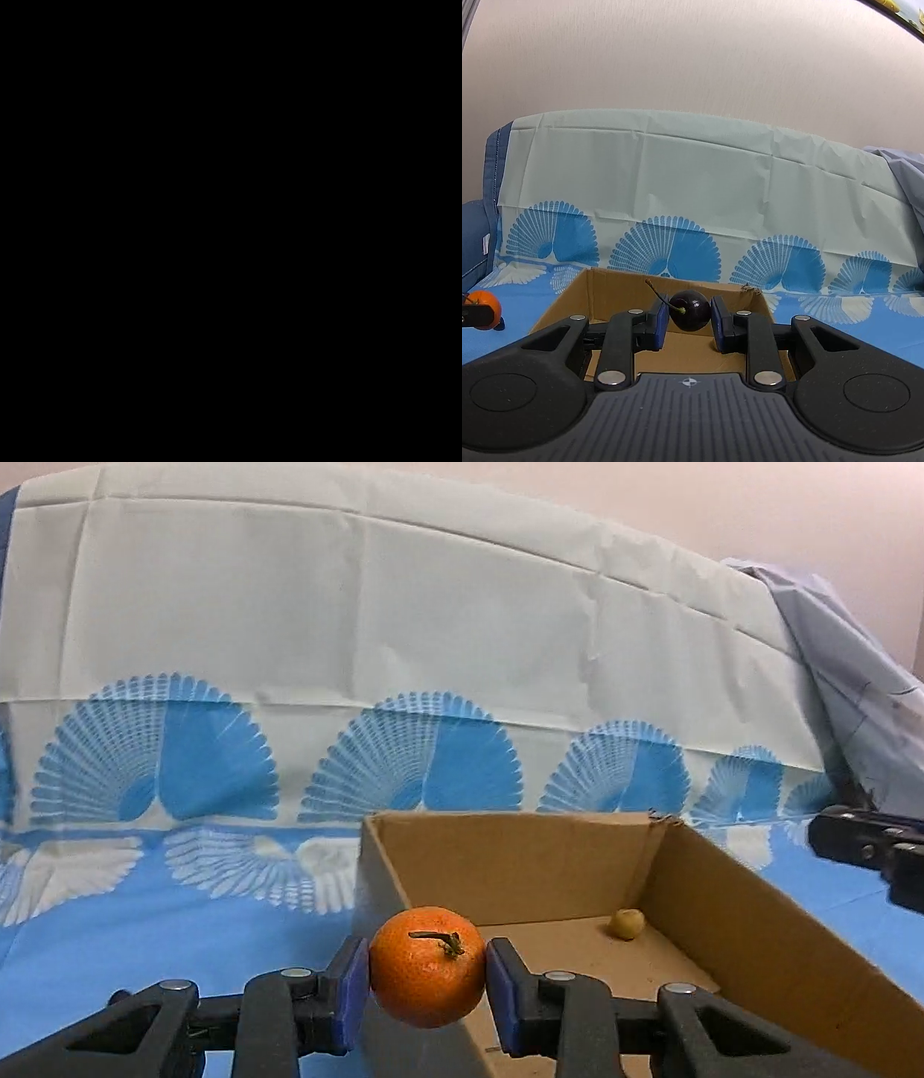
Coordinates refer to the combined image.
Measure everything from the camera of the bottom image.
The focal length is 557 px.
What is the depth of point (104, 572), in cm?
45.7
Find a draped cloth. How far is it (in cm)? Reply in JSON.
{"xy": [372, 617], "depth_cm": 57.8}
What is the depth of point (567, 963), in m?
0.426
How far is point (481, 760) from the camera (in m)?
0.664
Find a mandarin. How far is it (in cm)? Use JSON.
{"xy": [427, 968], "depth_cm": 13.5}
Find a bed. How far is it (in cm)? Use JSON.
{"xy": [149, 915], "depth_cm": 43.2}
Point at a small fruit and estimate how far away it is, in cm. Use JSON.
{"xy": [625, 922], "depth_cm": 45.6}
